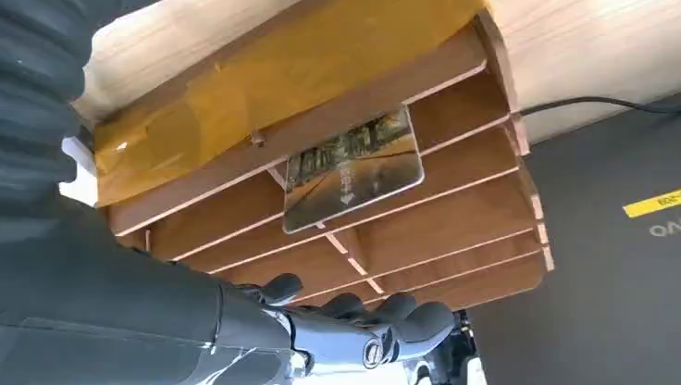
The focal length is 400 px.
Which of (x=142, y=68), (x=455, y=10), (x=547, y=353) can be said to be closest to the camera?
(x=455, y=10)

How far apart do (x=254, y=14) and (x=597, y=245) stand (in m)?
0.292

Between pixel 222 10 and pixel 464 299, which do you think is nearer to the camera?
pixel 222 10

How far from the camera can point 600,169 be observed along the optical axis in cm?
33.9

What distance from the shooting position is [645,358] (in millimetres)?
250

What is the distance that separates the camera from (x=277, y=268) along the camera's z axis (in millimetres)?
268

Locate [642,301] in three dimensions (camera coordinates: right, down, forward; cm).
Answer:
(20.9, 7.6, 26.9)

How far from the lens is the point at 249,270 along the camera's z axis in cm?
27.5

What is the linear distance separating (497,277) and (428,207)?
6.7 centimetres

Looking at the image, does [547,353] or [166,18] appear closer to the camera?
[166,18]

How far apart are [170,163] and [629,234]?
0.324 m

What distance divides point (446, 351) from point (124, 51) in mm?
2119

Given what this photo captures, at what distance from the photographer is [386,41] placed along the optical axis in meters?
0.161

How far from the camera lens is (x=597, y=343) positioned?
266 millimetres

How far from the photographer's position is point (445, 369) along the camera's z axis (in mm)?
1971

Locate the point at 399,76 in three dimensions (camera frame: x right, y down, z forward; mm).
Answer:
(23, -45, 155)

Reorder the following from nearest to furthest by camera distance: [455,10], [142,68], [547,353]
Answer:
[455,10]
[142,68]
[547,353]

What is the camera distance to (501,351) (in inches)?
11.38

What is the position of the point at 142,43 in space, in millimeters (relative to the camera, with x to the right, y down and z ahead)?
(-93, -69, 190)

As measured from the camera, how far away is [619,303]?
10.80 inches

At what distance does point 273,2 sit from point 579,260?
28.2 centimetres

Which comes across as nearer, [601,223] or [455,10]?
[455,10]

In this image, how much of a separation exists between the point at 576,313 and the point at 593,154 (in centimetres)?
15.0
